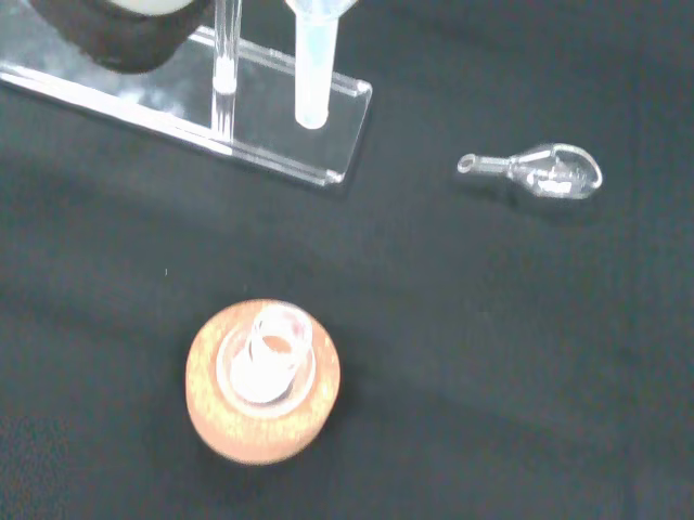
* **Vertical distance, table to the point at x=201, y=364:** 1.3 inches.
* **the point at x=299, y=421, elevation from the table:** 1.1 inches.
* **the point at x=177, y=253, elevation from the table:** 0.0 inches.
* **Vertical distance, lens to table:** 13.8 inches.
